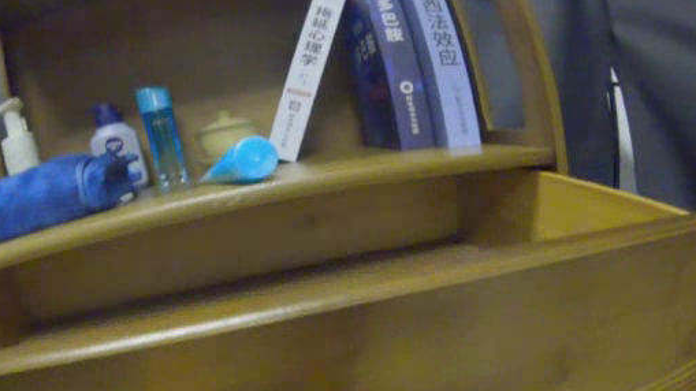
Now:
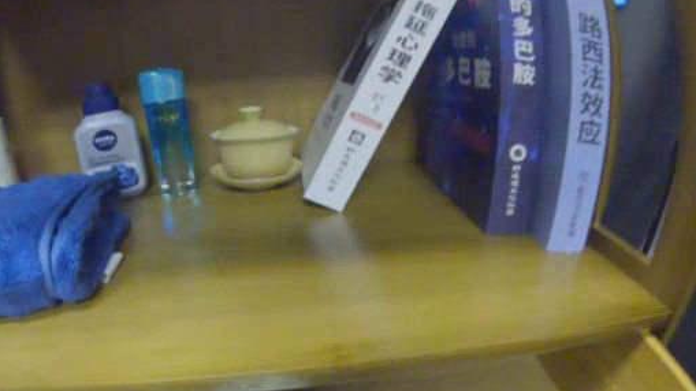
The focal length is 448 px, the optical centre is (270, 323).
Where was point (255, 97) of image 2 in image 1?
[228, 107]
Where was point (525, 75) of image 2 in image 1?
[395, 35]
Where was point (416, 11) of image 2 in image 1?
[318, 14]
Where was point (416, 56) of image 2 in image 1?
[324, 44]
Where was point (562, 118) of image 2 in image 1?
[426, 53]
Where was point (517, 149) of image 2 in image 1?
[405, 85]
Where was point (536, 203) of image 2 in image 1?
[433, 119]
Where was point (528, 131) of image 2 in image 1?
[410, 71]
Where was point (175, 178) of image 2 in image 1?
[171, 174]
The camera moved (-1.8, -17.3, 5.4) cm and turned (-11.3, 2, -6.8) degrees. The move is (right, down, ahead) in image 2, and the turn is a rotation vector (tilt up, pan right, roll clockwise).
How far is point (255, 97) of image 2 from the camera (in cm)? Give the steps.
Same point in image 1: (228, 107)
Lens distortion: too large to triangulate
Estimated depth ~ 42.5 cm
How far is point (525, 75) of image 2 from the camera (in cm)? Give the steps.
Same point in image 1: (395, 35)
Lens distortion: too large to triangulate
Estimated depth ~ 21.3 cm
